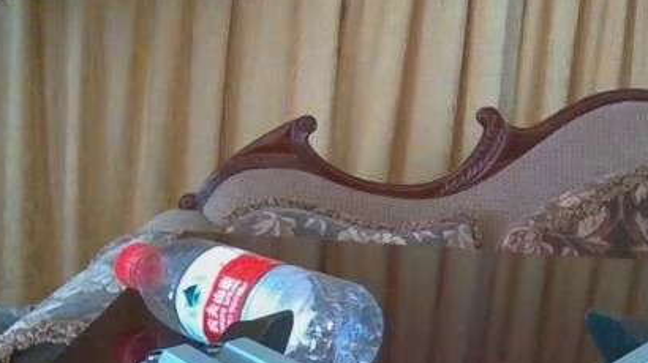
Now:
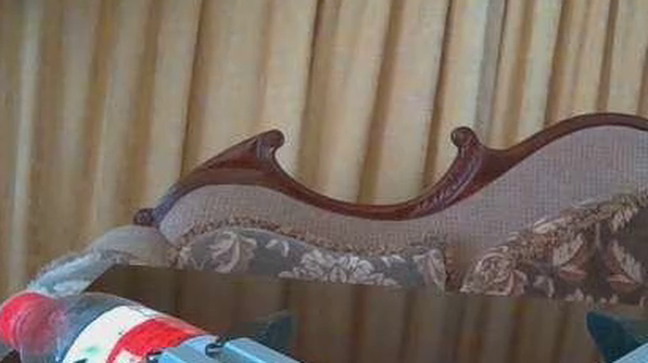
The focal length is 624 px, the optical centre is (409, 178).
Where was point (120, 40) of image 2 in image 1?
[157, 35]
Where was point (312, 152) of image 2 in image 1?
[343, 136]
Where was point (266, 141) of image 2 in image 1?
[299, 126]
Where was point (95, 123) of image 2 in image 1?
[137, 116]
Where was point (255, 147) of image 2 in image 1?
[289, 133]
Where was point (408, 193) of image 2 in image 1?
[436, 172]
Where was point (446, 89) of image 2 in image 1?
[470, 71]
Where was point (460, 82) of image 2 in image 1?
[484, 64]
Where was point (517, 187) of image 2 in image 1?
[542, 163]
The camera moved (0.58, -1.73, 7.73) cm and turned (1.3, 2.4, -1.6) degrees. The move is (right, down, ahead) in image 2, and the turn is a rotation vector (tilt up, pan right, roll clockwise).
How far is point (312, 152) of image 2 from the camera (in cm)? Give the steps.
Match in image 1: (343, 136)
Lens distortion: small
Without the rotation = (343, 136) rotated by (-1.3, -2.4, 1.6) degrees = (318, 148)
Shift in x = 318 − 312 = 6 px, too small to triangulate
Depth by eye ≈ 233.1 cm
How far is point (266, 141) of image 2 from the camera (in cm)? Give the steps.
Match in image 1: (299, 126)
Lens distortion: small
Without the rotation = (299, 126) rotated by (-1.3, -2.4, 1.6) degrees = (273, 136)
Shift in x = 273 − 266 = 7 px, too small to triangulate
Depth by eye ≈ 174.7 cm
